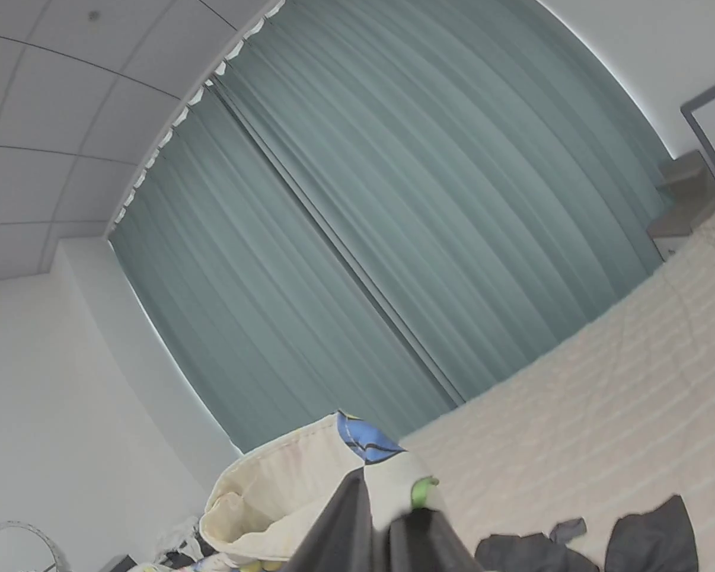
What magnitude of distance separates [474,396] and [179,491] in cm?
211.2

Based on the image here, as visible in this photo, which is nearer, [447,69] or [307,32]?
[447,69]

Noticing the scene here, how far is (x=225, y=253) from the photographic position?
1.898 meters

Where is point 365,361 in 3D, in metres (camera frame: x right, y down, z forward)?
(0.044, 0.423, 1.693)

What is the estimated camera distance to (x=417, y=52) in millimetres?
1399

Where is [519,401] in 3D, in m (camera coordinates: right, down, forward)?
(0.572, 0.403, 0.953)

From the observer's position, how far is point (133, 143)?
181.8 centimetres

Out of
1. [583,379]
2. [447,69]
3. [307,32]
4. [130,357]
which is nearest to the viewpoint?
[583,379]

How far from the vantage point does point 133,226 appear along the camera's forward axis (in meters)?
2.177

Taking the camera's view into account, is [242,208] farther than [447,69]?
Yes

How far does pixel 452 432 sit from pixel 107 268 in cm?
276.8

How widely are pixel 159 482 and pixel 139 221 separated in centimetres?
198.7

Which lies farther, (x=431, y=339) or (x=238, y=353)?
(x=238, y=353)

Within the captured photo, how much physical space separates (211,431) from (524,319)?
2.223 metres

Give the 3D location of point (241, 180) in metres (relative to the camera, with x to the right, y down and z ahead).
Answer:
(-0.716, -0.656, 1.799)

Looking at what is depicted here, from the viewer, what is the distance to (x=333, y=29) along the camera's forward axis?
59.78 inches

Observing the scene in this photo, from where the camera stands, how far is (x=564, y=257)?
4.311 feet

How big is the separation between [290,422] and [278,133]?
5.939ft

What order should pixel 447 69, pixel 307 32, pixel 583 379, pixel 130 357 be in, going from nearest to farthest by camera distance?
1. pixel 583 379
2. pixel 447 69
3. pixel 307 32
4. pixel 130 357

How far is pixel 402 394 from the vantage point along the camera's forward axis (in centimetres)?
165.0

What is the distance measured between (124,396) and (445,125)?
262.2cm

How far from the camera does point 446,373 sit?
1.556m

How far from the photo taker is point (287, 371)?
1862 millimetres
